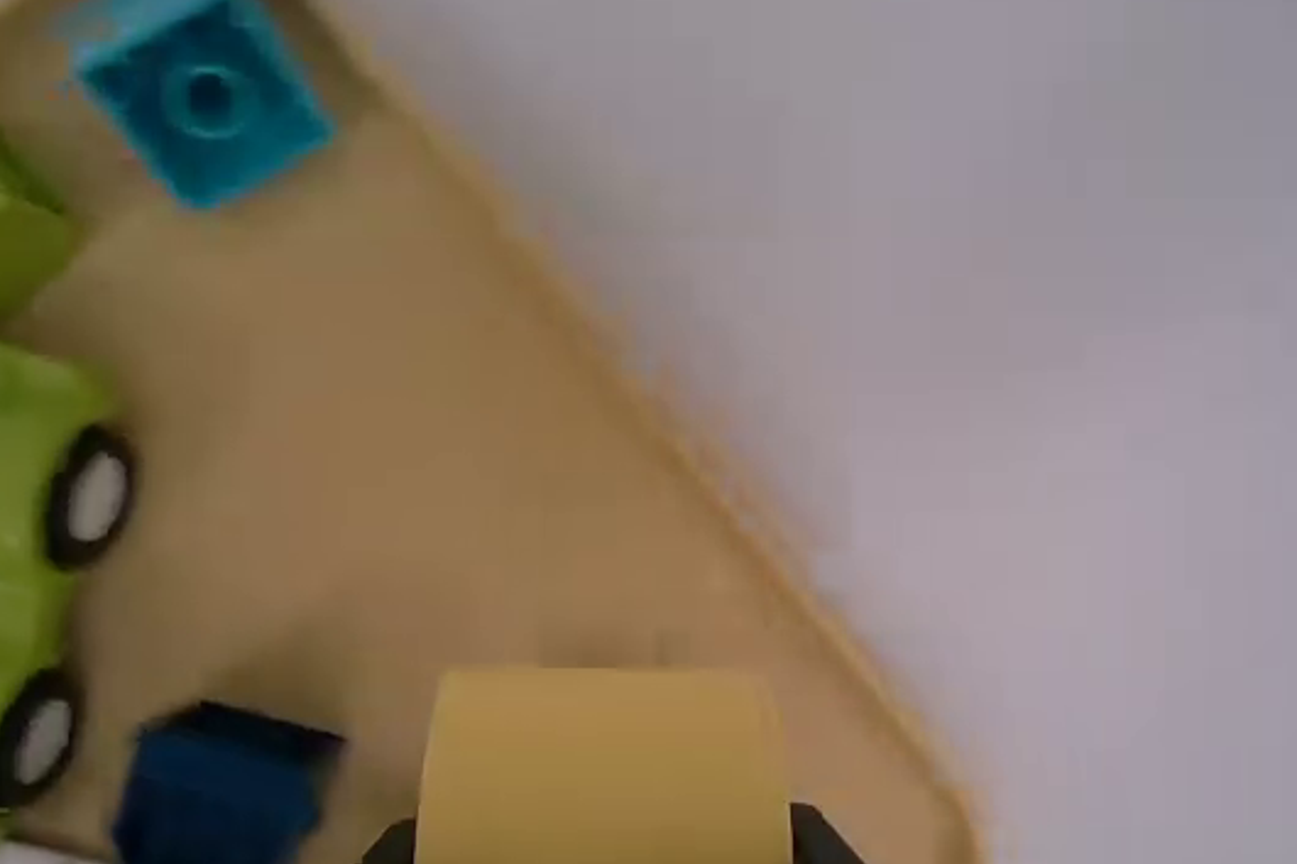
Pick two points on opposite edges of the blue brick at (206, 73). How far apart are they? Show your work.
Real size ≈ 3.3 cm
Edge pixels: (119, 124), (278, 32)
Size in pixels = √((278 − 119)² + (124 − 32)²) = 184 px
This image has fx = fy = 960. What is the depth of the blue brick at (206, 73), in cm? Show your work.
Distance = focal length × real size / size in pixels = 960 × 3.3 / 184 = 17.2 cm
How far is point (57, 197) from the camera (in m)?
0.186
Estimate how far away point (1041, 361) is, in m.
0.201
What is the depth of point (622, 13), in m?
0.194
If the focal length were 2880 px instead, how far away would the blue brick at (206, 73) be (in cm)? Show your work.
Distance = focal length × real size / size in pixels = 2880 × 3.3 / 184 = 51.7 cm
